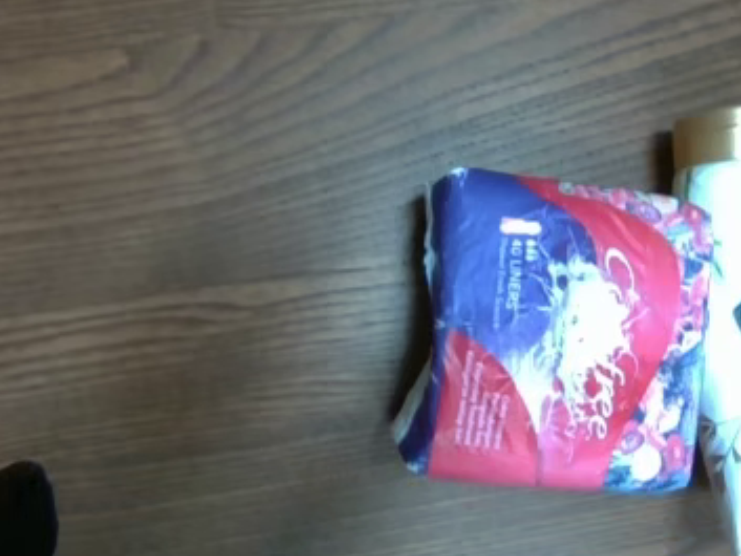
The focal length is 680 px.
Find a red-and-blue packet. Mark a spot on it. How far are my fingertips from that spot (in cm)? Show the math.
Where the fingertips would meet: at (393, 504), depth ≈ 9.5 cm
Red-and-blue packet: at (551, 403), depth ≈ 28.0 cm
Forward = object depth - fingertip depth = 28.0 - 9.5 = 18.5 cm
Right of the fingertips ≈ 6.3 cm
Down from the fingertips ≈ 2.4 cm
Straight-line distance = √(forward² + right² + down²) = √(18.5² + 6.3² + 2.4²) = 19.7 cm
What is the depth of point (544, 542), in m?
0.338
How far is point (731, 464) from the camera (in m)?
0.306
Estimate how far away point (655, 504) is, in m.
0.343
